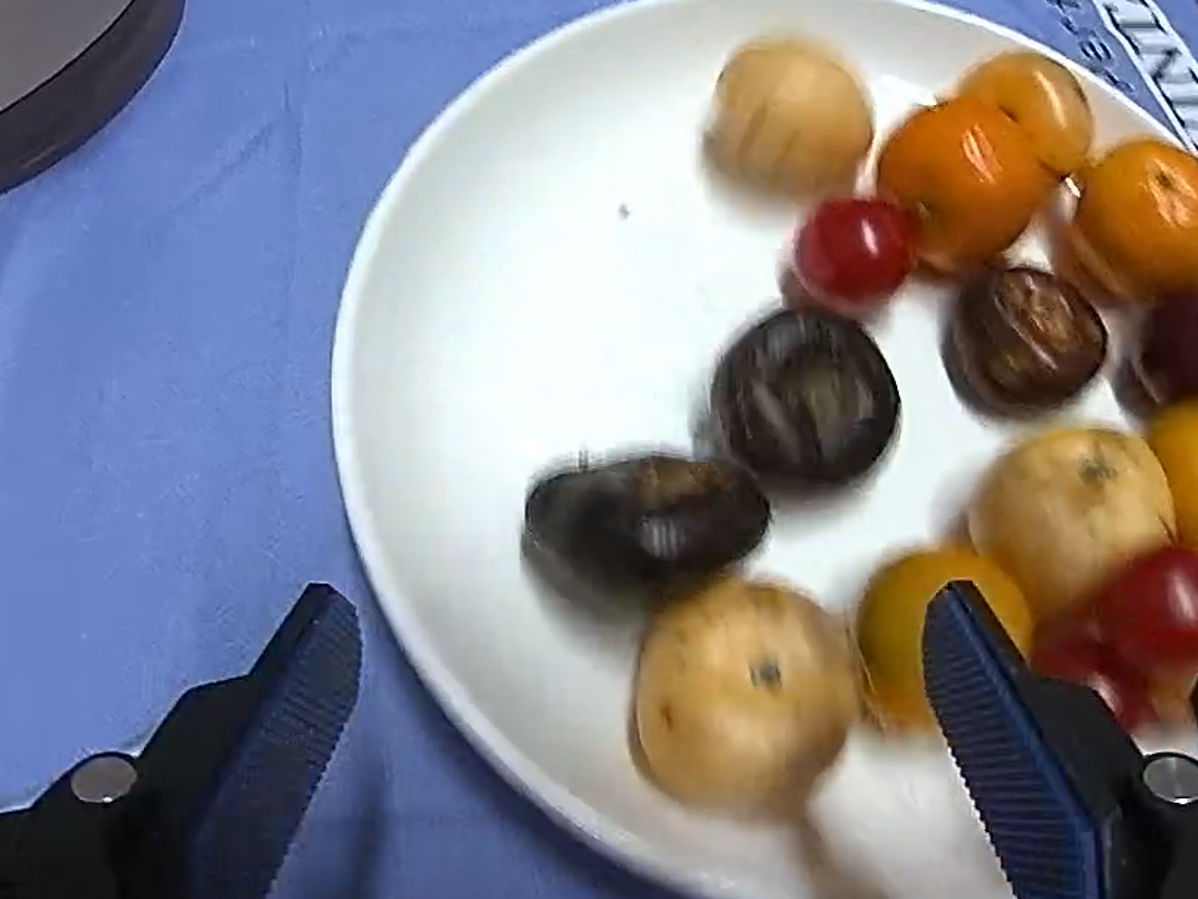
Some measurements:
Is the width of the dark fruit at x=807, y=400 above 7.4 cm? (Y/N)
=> N
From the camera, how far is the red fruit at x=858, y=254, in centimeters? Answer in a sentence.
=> In this image, the depth of the red fruit at x=858, y=254 is roughly 21.8 cm.
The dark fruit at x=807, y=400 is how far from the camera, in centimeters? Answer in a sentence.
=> In this image, the depth of the dark fruit at x=807, y=400 is roughly 19.6 cm.
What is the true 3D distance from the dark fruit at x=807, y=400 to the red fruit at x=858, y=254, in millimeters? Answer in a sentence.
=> The distance separating the dark fruit at x=807, y=400 and the red fruit at x=858, y=254 is roughly 44 mm.
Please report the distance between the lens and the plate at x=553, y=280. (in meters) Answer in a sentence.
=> The camera is separated from the plate at x=553, y=280 by 0.234 m.
